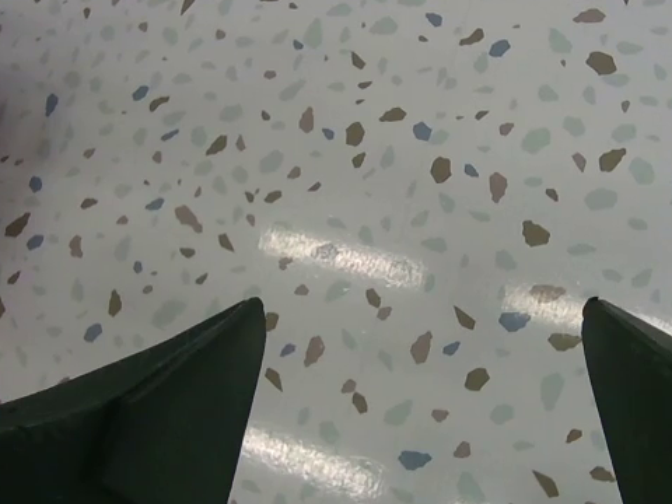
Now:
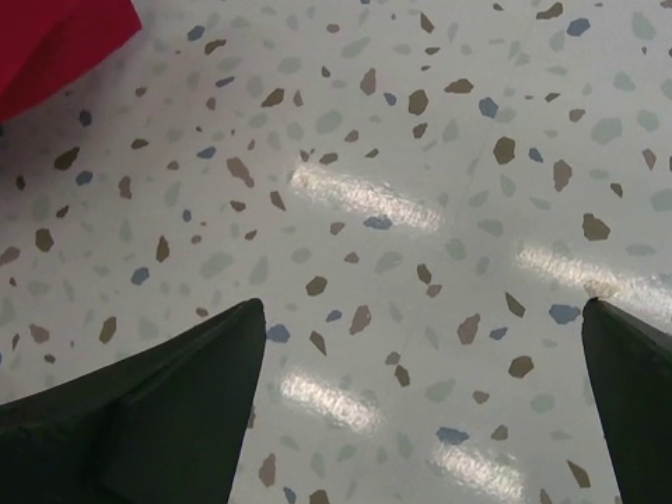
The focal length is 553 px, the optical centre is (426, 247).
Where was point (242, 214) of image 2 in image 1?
[192, 260]
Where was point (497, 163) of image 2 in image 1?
[435, 182]
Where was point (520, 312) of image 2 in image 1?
[470, 325]
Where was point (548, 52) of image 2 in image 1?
[473, 74]
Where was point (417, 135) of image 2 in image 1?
[357, 164]
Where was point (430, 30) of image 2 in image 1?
[361, 66]
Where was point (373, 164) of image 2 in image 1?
[316, 197]
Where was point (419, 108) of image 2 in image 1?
[356, 139]
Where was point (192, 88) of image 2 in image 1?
[139, 145]
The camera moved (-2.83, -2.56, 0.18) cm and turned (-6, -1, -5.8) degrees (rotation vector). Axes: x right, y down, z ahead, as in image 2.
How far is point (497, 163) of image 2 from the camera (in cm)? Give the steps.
Same point in image 1: (435, 182)
Lens distortion: small
Without the rotation = (435, 182) rotated by (6, 1, 5.8) degrees = (455, 124)
Parallax in x = 455 − 497 = -42 px
Pixels from centre = 455 − 426 = 29 px
Depth = (focal length × move right − pixels from centre × move ahead) ÷ parallax = (553 × (-2.83) − 29 × 0.18) ÷ (-42) = (-1564.99 − 5.22) ÷ (-42) = -1570.21 ÷ (-42) = 37.4 cm
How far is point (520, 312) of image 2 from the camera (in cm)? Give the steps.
Same point in image 1: (470, 325)
Lens distortion: small
Without the rotation = (470, 325) rotated by (6, 1, 5.8) degrees = (474, 271)
Parallax in x = 474 − 520 = -46 px
Pixels from centre = 474 − 426 = 48 px
Depth = (focal length × move right − pixels from centre × move ahead) ÷ parallax = (553 × (-2.83) − 48 × 0.18) ÷ (-46) = (-1564.99 − 8.64) ÷ (-46) = -1573.63 ÷ (-46) = 34.2 cm
